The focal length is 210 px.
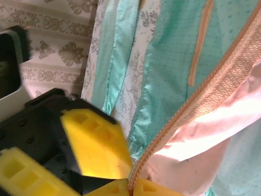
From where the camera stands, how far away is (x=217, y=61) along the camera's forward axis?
0.205 m

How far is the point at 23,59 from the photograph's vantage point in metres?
0.137

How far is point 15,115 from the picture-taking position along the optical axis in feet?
0.467

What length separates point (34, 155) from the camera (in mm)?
152

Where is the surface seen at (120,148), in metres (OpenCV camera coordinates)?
(-0.006, 0.032, 0.130)

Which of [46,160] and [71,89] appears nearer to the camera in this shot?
[46,160]

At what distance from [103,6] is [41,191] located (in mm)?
434

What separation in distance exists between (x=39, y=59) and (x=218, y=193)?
0.528 metres

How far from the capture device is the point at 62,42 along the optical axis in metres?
0.571

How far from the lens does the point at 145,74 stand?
290mm

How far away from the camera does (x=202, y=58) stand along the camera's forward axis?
0.220m

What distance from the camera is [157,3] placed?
308mm

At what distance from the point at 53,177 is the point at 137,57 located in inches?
10.44

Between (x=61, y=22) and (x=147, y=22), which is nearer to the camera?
(x=147, y=22)

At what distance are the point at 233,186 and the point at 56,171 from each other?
0.507 feet

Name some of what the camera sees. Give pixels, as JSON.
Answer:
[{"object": "orange zipper tape", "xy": [223, 77]}]

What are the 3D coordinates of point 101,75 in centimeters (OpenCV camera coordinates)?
(-5.6, -4.4, 41.7)
